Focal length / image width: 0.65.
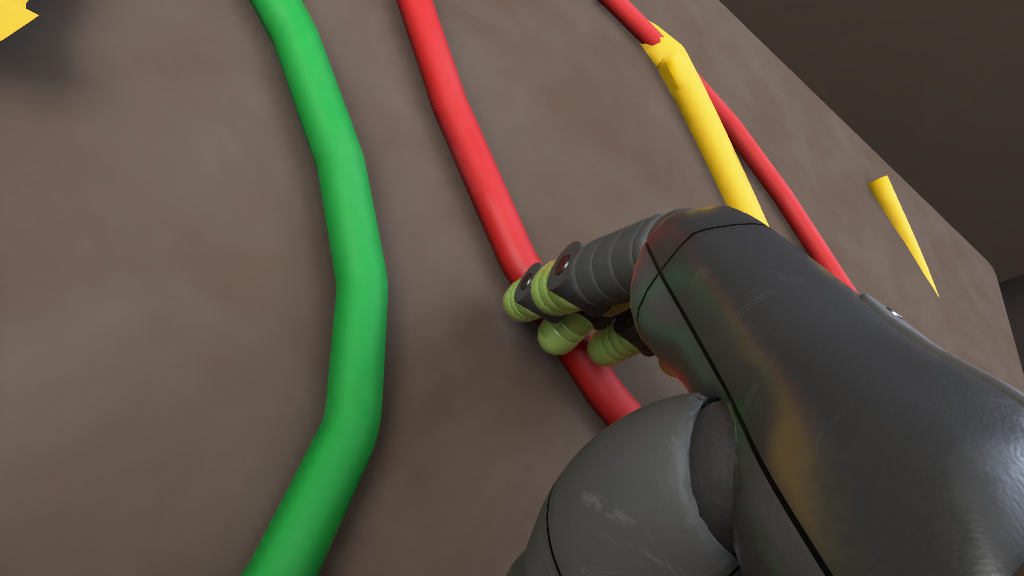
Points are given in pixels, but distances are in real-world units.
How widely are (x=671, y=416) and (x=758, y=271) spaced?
0.029 m

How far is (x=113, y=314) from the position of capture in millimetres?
164

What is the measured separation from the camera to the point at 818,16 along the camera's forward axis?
4.066 feet

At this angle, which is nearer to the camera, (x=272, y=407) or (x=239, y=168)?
(x=272, y=407)

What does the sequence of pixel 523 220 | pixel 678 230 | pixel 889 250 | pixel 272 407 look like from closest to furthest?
pixel 678 230 → pixel 272 407 → pixel 523 220 → pixel 889 250

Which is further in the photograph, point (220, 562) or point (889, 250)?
point (889, 250)

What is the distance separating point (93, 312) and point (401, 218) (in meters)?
0.096

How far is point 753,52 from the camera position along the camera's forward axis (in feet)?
1.573

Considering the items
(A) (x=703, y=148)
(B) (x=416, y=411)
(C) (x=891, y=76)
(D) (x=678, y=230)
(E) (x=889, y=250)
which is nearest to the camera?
(D) (x=678, y=230)

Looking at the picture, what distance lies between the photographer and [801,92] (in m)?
0.501

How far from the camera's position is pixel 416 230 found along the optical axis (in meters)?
0.230

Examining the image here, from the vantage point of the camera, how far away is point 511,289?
0.723 ft

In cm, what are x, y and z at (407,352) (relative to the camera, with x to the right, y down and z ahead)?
(-3.2, 2.0, 20.7)

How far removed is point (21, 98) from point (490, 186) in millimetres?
139

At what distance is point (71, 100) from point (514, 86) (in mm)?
172

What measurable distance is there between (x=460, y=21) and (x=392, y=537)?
0.711ft

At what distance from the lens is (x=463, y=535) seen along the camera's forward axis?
192mm

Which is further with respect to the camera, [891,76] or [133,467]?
[891,76]

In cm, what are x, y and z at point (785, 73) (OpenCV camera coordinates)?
(20.2, -15.9, 49.9)

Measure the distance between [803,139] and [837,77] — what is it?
3.289 feet

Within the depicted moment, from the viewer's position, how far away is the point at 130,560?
0.145 meters

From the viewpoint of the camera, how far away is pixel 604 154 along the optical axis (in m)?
0.316

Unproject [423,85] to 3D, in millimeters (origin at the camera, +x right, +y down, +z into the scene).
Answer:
(-35, -79, 263)
